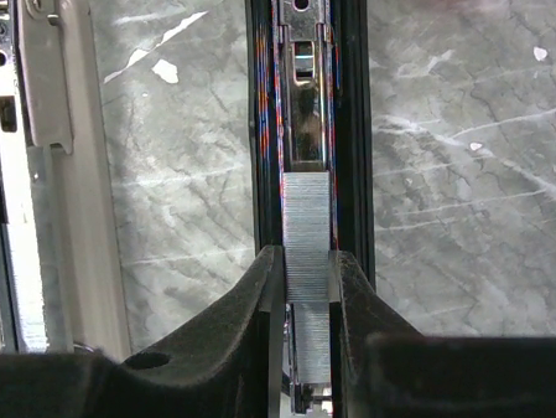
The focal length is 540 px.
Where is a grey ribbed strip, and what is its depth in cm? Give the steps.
Pixel: (306, 186)
Opposite edges: (306, 173), (306, 382)
Size in pixels = 382 - 173 = 209 px
Real size: about 5.9 cm
Depth = focal length * real size / size in pixels = 540 * 5.9 / 209 = 15.2 cm
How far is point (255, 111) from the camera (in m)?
0.167
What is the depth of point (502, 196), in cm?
18.1
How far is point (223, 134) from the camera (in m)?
0.181
